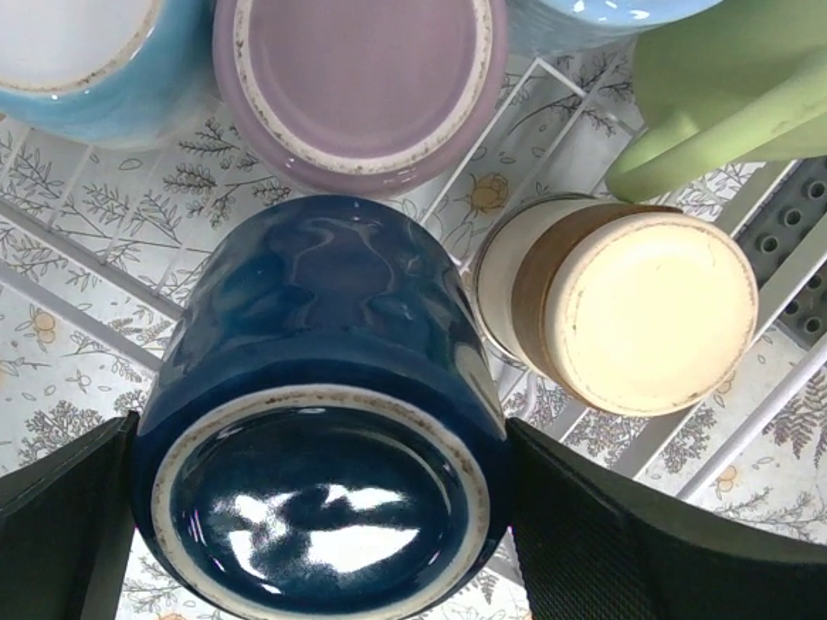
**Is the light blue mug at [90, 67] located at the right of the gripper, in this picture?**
no

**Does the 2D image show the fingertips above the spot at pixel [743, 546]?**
yes

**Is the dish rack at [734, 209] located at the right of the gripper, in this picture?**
yes

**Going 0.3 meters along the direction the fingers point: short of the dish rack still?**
no

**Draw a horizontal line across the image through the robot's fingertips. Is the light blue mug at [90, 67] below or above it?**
above

